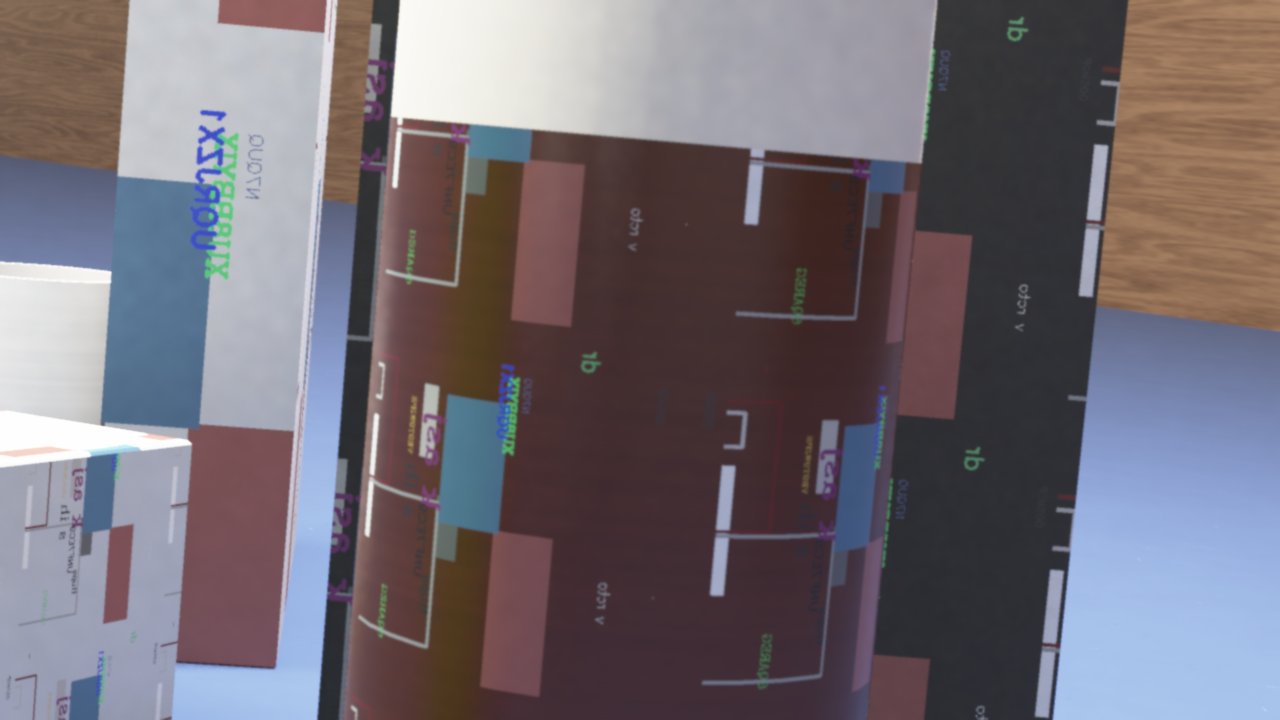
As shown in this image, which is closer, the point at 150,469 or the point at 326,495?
the point at 150,469

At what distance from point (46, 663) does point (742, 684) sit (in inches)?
9.71

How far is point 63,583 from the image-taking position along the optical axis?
58.2 cm

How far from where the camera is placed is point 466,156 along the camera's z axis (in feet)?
1.266

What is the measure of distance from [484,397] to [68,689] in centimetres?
24.2

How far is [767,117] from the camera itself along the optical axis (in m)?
0.378

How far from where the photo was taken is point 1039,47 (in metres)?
0.526

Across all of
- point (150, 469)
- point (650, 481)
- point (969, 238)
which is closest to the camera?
point (650, 481)

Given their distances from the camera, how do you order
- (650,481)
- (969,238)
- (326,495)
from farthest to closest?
(326,495)
(969,238)
(650,481)

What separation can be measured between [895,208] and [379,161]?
15.6cm

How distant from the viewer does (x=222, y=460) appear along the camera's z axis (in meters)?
0.688

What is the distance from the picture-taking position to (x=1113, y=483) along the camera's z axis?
1.284 metres

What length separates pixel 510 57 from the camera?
0.381 metres

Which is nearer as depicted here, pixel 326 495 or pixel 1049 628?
pixel 1049 628

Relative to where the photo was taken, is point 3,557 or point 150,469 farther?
point 150,469

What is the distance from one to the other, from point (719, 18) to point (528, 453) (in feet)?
0.234

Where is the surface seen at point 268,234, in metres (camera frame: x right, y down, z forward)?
(-0.101, -0.034, 0.683)

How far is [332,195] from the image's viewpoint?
4.176m

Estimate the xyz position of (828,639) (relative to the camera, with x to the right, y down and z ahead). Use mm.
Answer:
(30, 44, 398)

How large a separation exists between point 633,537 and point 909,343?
16.4 cm

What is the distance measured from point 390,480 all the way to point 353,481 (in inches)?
5.07

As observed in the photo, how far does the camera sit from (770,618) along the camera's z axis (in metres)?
0.388

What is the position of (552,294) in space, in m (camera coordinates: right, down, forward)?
(-0.013, -0.010, 0.379)
